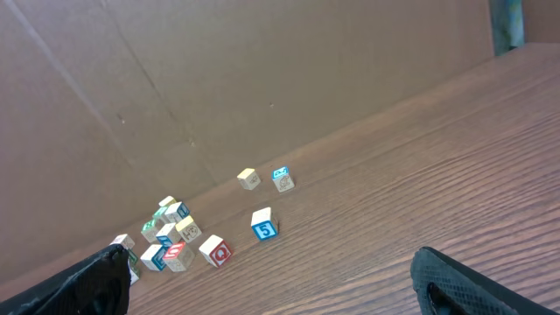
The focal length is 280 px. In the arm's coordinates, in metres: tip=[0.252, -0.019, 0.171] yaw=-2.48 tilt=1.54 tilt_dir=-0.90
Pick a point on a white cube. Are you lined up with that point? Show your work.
White cube: pixel (283, 180)
Going straight down, the gripper lands: below the picture
Offset right in the picture ≈ -0.070 m
Offset up in the picture ≈ 0.351 m
Picture right, in the arm's axes = (cos(yaw), sin(yaw)) = (cos(-2.48), sin(-2.48)) = (-0.789, -0.614)
Picture up, in the arm's axes = (-sin(yaw), cos(yaw)) = (0.614, -0.789)
Move = offset right * picture right + offset up * picture up = -0.070 * (-0.789, -0.614) + 0.351 * (0.614, -0.789) = (0.271, -0.234) m
New position = tip + move = (0.252, -0.019) + (0.271, -0.234) = (0.523, -0.253) m
Length of the move = sqrt(0.271^2 + (-0.234)^2) = 0.358 m
Lined up (within 0.02 m)? 0.358 >= 0.02, so no
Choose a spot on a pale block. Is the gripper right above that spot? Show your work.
Pale block: pixel (187, 227)
Going straight down, the gripper lands: below the picture
Offset right in the picture ≈ -0.249 m
Offset up in the picture ≈ 0.310 m
Picture right, in the arm's axes = (cos(yaw), sin(yaw)) = (cos(-2.48), sin(-2.48)) = (-0.789, -0.614)
Picture up, in the arm's axes = (-sin(yaw), cos(yaw)) = (0.614, -0.789)
Move = offset right * picture right + offset up * picture up = -0.249 * (-0.789, -0.614) + 0.310 * (0.614, -0.789) = (0.387, -0.092) m
New position = tip + move = (0.252, -0.019) + (0.387, -0.092) = (0.639, -0.111) m
Length of the move = sqrt(0.387^2 + (-0.092)^2) = 0.398 m
Lined up (within 0.02 m)? 0.398 >= 0.02, so no
